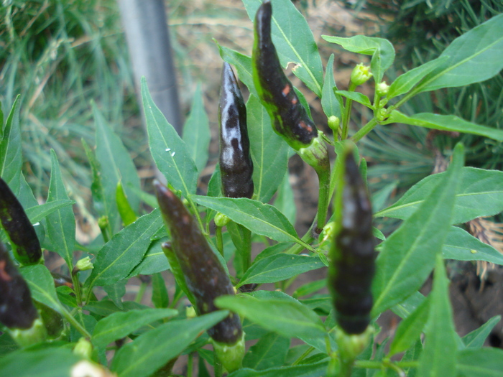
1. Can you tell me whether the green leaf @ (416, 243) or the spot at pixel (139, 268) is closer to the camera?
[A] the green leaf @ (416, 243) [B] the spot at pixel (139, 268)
A
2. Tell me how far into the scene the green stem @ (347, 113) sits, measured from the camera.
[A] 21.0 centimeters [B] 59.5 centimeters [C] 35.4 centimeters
A
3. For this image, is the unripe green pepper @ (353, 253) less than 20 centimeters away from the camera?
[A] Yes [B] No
A
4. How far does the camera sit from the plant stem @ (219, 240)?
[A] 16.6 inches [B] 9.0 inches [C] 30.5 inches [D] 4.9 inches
B
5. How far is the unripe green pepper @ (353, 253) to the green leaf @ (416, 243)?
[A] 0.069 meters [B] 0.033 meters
B
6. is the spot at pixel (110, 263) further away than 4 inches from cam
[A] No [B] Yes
B
